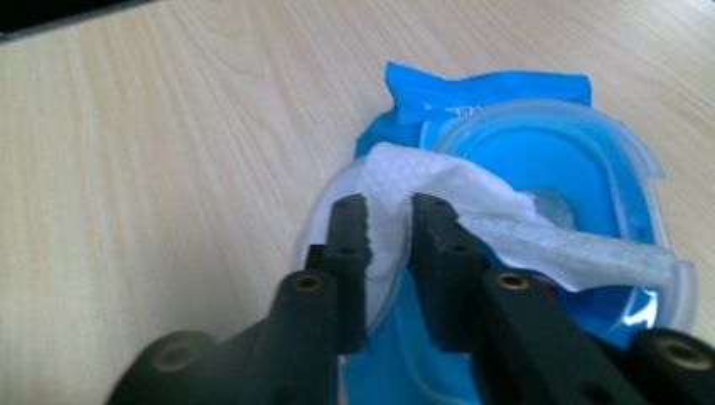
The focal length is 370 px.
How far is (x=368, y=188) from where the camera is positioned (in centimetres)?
10.5

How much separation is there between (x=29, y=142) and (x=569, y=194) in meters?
0.293

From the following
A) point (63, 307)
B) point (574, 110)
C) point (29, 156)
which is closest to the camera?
point (574, 110)

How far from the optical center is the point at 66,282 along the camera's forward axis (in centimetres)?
18.4

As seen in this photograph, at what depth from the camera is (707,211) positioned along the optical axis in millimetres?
202

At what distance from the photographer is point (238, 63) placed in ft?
0.834

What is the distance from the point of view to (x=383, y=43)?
0.263 m

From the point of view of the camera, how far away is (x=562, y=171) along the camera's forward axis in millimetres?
130

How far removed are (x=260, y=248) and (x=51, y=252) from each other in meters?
0.111

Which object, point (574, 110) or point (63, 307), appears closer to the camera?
point (574, 110)

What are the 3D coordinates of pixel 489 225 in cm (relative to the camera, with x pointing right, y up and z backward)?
(3.5, -0.6, -9.6)

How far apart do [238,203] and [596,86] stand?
9.58 inches

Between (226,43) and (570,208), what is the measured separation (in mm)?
248

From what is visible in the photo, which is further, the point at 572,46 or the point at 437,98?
the point at 572,46

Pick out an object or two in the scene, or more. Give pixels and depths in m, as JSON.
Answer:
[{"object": "white wipe", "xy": [471, 203], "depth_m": 0.101}, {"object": "blue wipes pack", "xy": [481, 93], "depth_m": 0.188}]

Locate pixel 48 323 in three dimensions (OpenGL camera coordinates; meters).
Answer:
(-0.149, -0.059, -0.175)

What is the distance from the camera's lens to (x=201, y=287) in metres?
0.183

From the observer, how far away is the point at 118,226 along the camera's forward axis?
0.649ft
